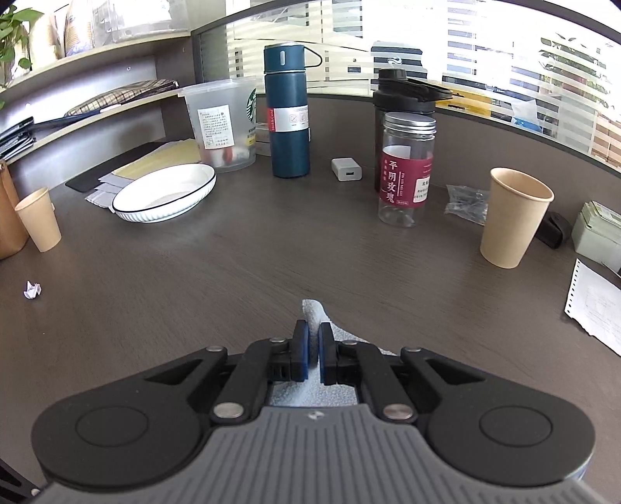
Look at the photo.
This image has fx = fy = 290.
I'm trying to figure out how much farther back the surface at (340, 114) is than the surface at (352, 268). Any idea, in cm? Number only. Answer: 19.9
Pick the nearer of the surface at (453, 206) and the surface at (296, 292). Answer: surface at (296, 292)
Report the depth value at the bench @ (272, 248). Use cm. Number only. Answer: 31.6
